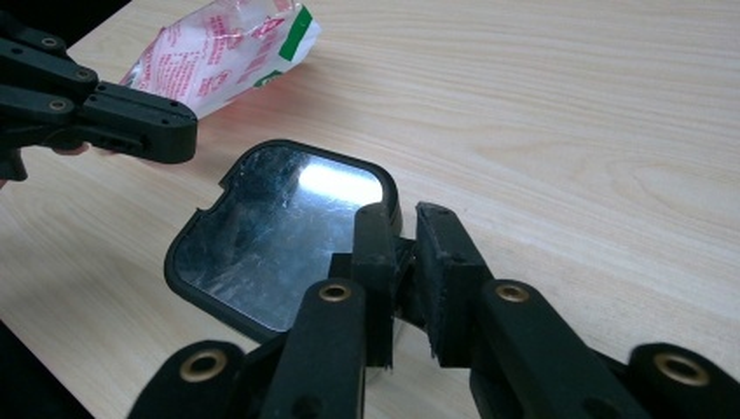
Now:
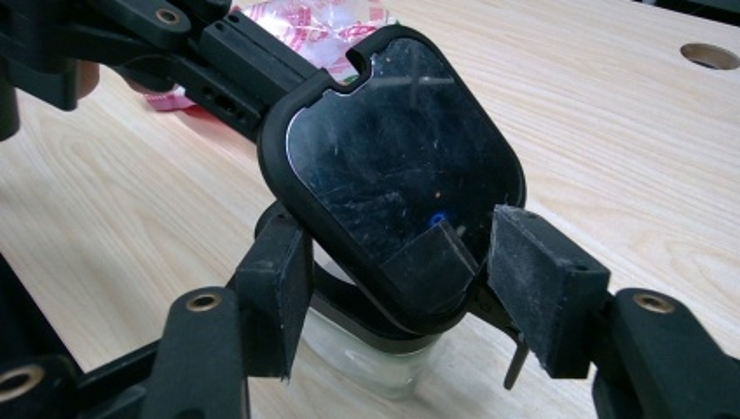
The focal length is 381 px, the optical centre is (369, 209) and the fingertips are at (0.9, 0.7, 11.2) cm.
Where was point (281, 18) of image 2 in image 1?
[197, 32]
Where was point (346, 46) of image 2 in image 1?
[258, 46]
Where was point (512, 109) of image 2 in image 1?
[444, 61]
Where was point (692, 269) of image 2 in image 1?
[633, 186]
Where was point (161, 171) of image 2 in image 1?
[123, 212]
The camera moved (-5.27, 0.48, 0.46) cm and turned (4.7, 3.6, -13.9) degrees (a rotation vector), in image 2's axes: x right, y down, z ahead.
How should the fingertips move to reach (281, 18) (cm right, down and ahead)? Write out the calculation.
In image 1: (197, 32)
Lens distortion: small
Without the rotation = (197, 32) rotated by (-4.7, -3.6, 13.9) degrees = (219, 26)
Shift in x = 219 - 281 = -62 px
Pixels from centre = 219 - 369 = -150 px
Depth = (focal length * move right - pixels from centre * move ahead) / shift = (381 * (-5.27) - (-150) * 0.46) / (-62) = (-2007.87 - (-69)) / (-62) = -1938.87 / (-62) = 31.3 cm
Right of the camera = (x - centre x) * depth / focal length = (281 - 369) * 31.3 / 381 = -7.2 cm
Down from the camera = (y - centre y) * depth / focal length = (18 - 209) * 31.3 / 381 = -15.7 cm
From the fingertips = (right, down, depth) - fingertips = (-7.2, -15.7, 31.3) - (0.9, 0.7, 11.2) = (-8.1, -16.4, 20.1) cm
Between the fingers? no
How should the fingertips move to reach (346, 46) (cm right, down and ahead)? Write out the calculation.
In image 1: (258, 46)
Lens distortion: small
Without the rotation = (258, 46) rotated by (-4.7, -3.6, 13.9) degrees = (274, 55)
Shift in x = 274 - 346 = -72 px
Pixels from centre = 274 - 369 = -95 px
Depth = (focal length * move right - pixels from centre * move ahead) / shift = (381 * (-5.27) - (-95) * 0.46) / (-72) = (-2007.87 - (-43.7)) / (-72) = -1964.17 / (-72) = 27.3 cm
Right of the camera = (x - centre x) * depth / focal length = (346 - 369) * 27.3 / 381 = -1.6 cm
Down from the camera = (y - centre y) * depth / focal length = (46 - 209) * 27.3 / 381 = -11.7 cm
From the fingertips = (right, down, depth) - fingertips = (-1.6, -11.7, 27.3) - (0.9, 0.7, 11.2) = (-2.5, -12.4, 16.1) cm
Between the fingers? no
